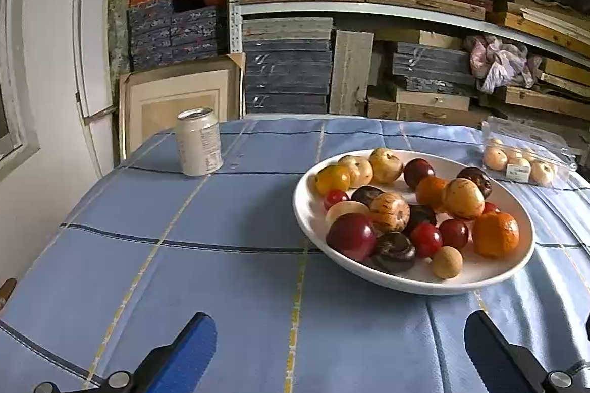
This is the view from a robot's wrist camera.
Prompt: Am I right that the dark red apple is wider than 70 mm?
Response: No

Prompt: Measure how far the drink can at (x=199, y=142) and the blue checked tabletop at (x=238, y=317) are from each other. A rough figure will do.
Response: 265 mm

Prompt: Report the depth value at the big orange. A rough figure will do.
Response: 262 mm

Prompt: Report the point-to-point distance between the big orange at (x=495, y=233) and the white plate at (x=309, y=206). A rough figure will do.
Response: 183 mm

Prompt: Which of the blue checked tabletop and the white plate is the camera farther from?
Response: The white plate

